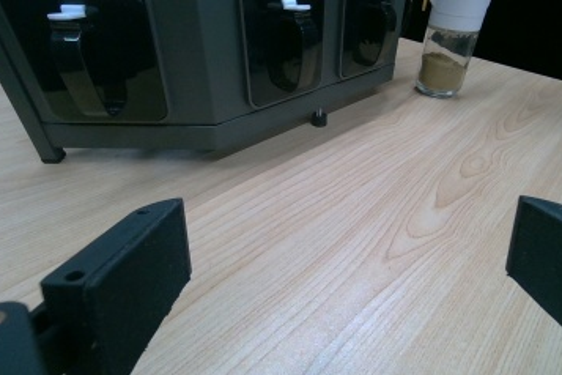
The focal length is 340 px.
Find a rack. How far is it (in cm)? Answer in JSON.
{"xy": [207, 77], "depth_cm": 21.6}
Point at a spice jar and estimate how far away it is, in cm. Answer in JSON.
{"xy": [449, 54], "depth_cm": 40.4}
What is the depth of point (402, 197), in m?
0.255
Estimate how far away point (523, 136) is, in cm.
36.4
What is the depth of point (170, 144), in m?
0.246
